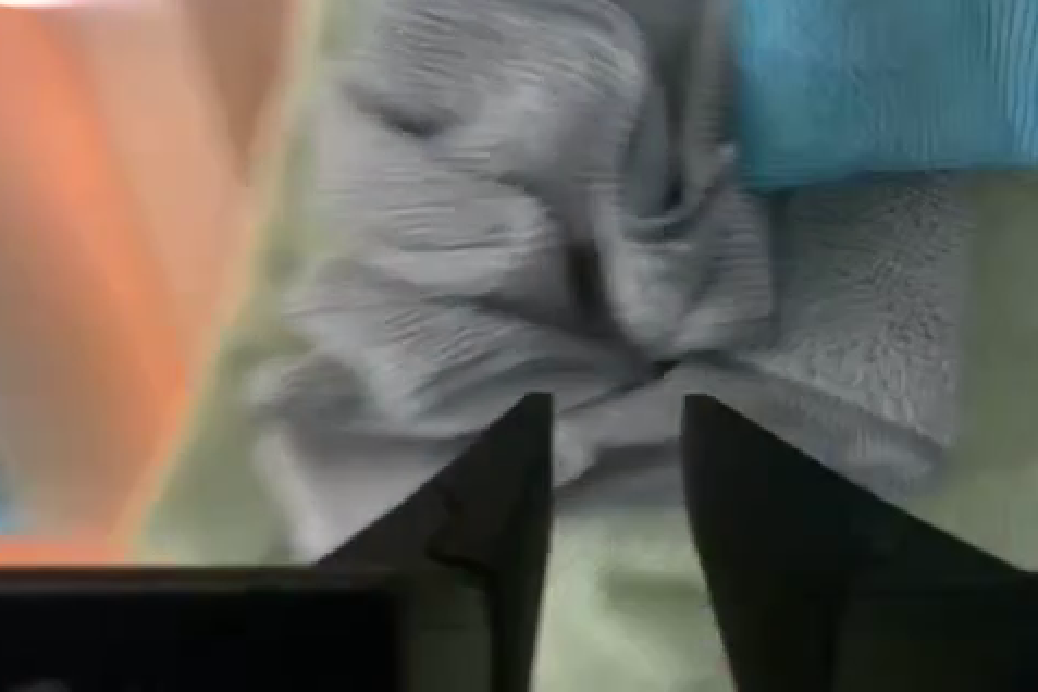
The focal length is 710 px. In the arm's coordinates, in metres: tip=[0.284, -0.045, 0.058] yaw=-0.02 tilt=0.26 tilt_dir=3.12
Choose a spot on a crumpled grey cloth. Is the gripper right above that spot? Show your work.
Crumpled grey cloth: pixel (514, 281)
Where the gripper would land: (663, 337)
Offset right in the picture ≈ -0.029 m
Offset up in the picture ≈ 0.011 m
Picture right, in the arm's axes = (cos(yaw), sin(yaw)) = (cos(-0.02), sin(-0.02)) = (1.000, -0.020)
Picture up, in the arm's axes = (-sin(yaw), cos(yaw)) = (0.020, 1.000)
Move = offset right * picture right + offset up * picture up = -0.029 * (1.000, -0.020) + 0.011 * (0.020, 1.000) = (-0.029, 0.012) m
Target = tip + move = (0.284, -0.045) + (-0.029, 0.012) = (0.255, -0.033) m
Length of the move = sqrt((-0.029)^2 + 0.012^2) = 0.031 m
Lined up (within 0.02 m)? 0.031 >= 0.02, so no
